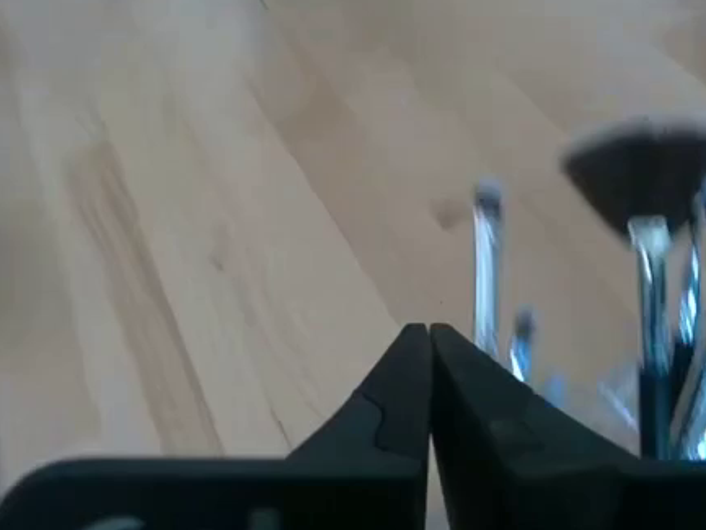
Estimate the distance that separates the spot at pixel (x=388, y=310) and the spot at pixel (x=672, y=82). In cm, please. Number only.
21.8

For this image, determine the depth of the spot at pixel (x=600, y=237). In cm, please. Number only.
25.6

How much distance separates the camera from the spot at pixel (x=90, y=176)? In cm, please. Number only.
32.7

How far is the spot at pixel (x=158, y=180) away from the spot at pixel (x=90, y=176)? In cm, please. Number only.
4.6

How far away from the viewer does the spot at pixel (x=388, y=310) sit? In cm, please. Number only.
25.4

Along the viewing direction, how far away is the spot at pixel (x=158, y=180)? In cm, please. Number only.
31.7

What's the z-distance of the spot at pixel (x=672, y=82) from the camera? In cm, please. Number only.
29.8

